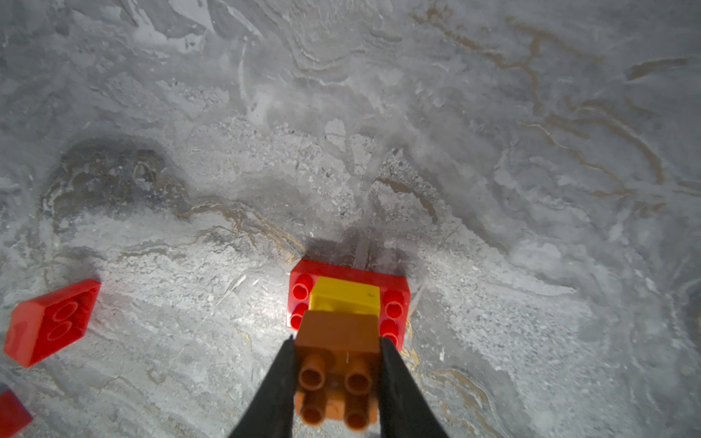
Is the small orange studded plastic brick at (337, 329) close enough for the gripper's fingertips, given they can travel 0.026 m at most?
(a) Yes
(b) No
(a)
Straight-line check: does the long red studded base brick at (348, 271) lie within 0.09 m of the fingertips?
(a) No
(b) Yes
(b)
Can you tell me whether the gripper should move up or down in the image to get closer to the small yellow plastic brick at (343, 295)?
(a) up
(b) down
(a)
